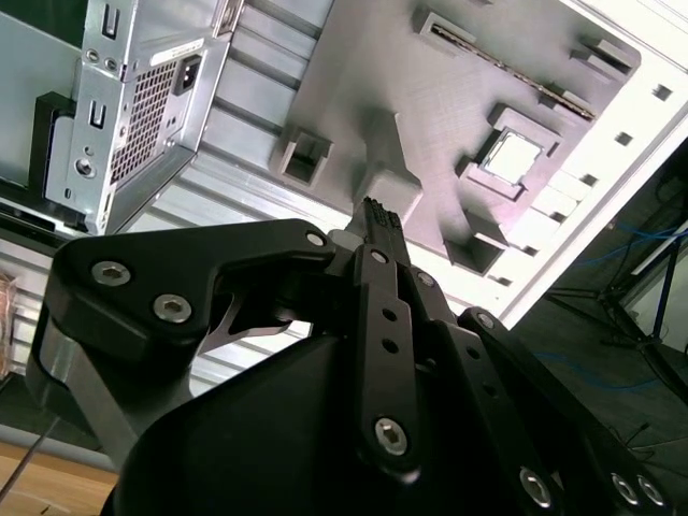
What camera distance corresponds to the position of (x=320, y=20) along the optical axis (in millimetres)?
305

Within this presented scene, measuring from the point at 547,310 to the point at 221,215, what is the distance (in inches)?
55.60

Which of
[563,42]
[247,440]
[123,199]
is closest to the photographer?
[247,440]

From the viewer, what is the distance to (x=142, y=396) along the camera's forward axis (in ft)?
0.231

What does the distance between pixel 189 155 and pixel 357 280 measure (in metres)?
0.280

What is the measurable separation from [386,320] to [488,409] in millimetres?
27

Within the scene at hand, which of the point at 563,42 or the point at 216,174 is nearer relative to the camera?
the point at 563,42

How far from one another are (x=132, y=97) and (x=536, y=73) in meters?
0.277

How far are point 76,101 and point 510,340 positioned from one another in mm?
197

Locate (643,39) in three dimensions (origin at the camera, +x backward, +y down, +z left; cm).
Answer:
(-30.3, -15.6, -21.6)

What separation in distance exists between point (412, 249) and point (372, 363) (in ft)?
1.098

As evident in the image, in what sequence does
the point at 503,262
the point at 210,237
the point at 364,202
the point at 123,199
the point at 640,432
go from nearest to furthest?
the point at 210,237 → the point at 364,202 → the point at 123,199 → the point at 503,262 → the point at 640,432

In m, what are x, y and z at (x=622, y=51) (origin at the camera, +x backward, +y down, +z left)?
(-0.292, -0.142, -0.195)

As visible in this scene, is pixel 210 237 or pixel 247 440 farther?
pixel 210 237

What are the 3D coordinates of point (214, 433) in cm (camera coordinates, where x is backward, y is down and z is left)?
(-5.9, 2.5, 1.8)

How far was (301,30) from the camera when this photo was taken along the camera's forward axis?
1.014 ft

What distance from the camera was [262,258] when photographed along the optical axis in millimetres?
101

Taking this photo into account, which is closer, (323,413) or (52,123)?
(323,413)

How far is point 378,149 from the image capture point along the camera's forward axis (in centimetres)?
27.5

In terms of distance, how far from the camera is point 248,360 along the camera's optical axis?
49.1 cm

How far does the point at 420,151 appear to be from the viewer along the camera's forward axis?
1.138 feet

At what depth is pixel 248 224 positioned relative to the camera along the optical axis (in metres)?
0.110

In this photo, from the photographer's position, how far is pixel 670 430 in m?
1.856
